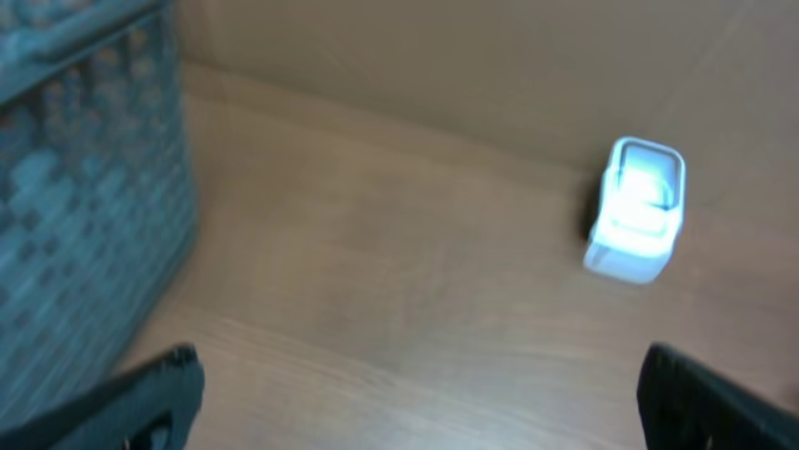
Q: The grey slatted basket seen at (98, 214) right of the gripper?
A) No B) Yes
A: A
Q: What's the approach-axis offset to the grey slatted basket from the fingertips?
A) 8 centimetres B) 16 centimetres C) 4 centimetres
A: B
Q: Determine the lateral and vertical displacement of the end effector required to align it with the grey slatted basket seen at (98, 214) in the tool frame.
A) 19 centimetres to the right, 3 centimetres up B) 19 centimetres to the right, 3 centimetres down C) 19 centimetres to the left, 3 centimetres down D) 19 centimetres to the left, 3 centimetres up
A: C
